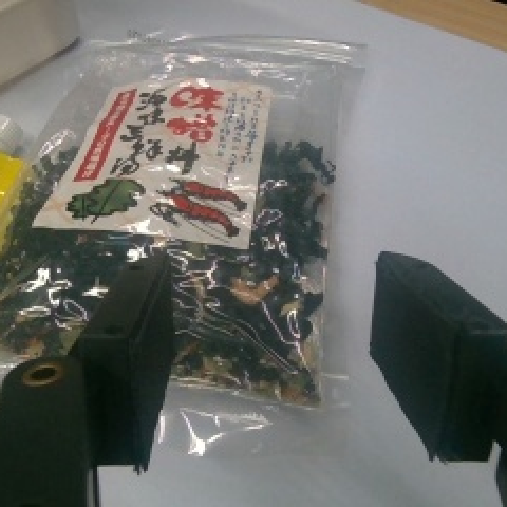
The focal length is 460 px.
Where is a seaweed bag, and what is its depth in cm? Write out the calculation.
Pixel: (182, 167)
Opposite edges: (22, 192), (327, 225)
Span in pixels = √((327 − 22)² + (225 − 192)²) = 307 px
Real span ≈ 15.2 cm
Depth = focal length × real span ÷ span in pixels = 460 × 15.2 ÷ 307 = 22.8 cm
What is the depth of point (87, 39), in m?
0.356
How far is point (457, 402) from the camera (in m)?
0.072
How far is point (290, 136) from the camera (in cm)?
24.2
